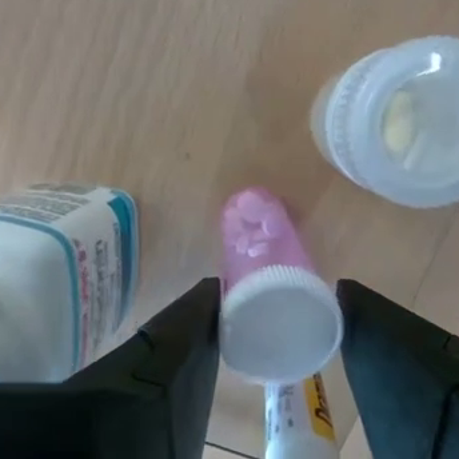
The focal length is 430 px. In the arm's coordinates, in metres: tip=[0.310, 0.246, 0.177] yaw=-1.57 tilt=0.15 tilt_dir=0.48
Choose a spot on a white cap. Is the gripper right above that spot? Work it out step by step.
White cap: pixel (279, 320)
Spot straight below the gripper: (286, 300)
Gap right in the picture ≈ -0.002 m
Gap up in the picture ≈ 0.003 m
Picture right, in the arm's axes = (cos(yaw), sin(yaw)) = (cos(-1.57), sin(-1.57)) = (0.001, -1.000)
Picture up, in the arm's axes = (-sin(yaw), cos(yaw)) = (1.000, 0.001)
Move = gap right × picture right + gap up × picture up = -0.002 × (0.001, -1.000) + 0.003 × (1.000, 0.001) = (0.003, 0.002) m
Goal = tip + move = (0.310, 0.246) + (0.003, 0.002) = (0.313, 0.248) m
Length of the move = √(0.003² + 0.002²) = 0.004 m
Lined up (within 0.02 m)? 0.004 < 0.02, so yes
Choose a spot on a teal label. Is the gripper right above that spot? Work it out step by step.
Teal label: pixel (100, 268)
Spot straight below the gripper: (286, 300)
Gap right in the picture ≈ -0.047 m
Gap up in the picture ≈ 0.008 m
Picture right, in the arm's axes = (cos(yaw), sin(yaw)) = (cos(-1.57), sin(-1.57)) = (0.001, -1.000)
Picture up, in the arm's axes = (-sin(yaw), cos(yaw)) = (1.000, 0.001)
Move = gap right × picture right + gap up × picture up = -0.047 × (0.001, -1.000) + 0.008 × (1.000, 0.001) = (0.008, 0.047) m
Goal = tip + move = (0.310, 0.246) + (0.008, 0.047) = (0.318, 0.293) m
Length of the move = √(0.008² + 0.047²) = 0.048 m
Lined up (within 0.02 m)? 0.048 ≥ 0.02, so no
